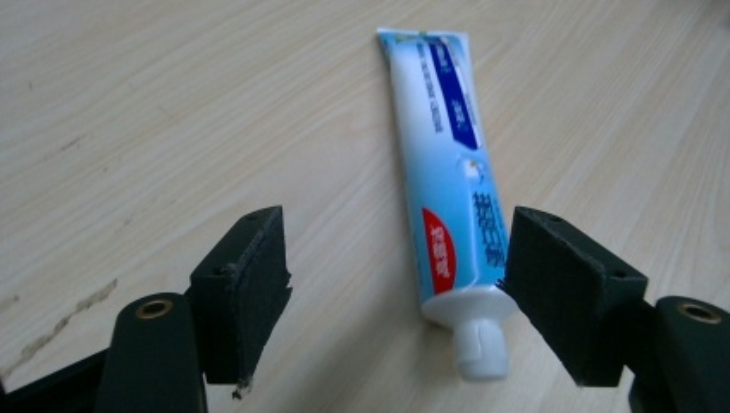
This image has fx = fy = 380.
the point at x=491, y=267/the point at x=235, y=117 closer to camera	the point at x=491, y=267
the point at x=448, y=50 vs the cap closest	the cap
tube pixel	x=448, y=188
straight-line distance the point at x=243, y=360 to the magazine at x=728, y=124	not in view
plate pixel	no plate in view
